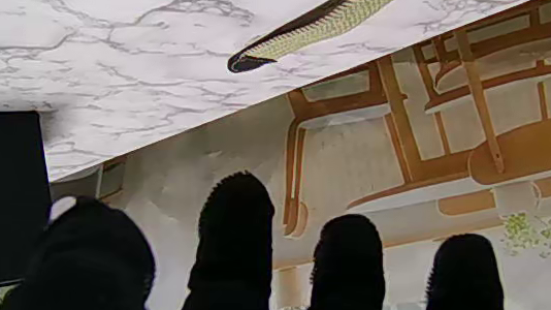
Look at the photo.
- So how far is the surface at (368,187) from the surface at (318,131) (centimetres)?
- 10.3cm.
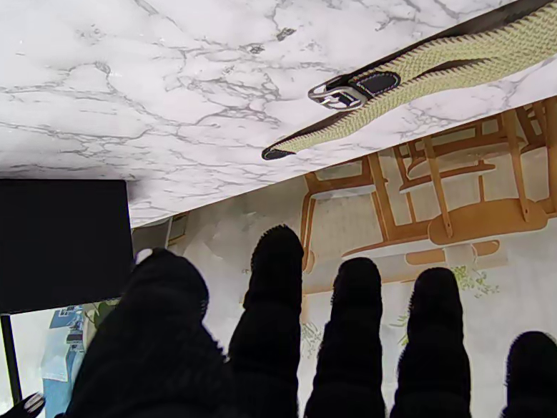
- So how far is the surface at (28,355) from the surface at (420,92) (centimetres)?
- 210.2cm.
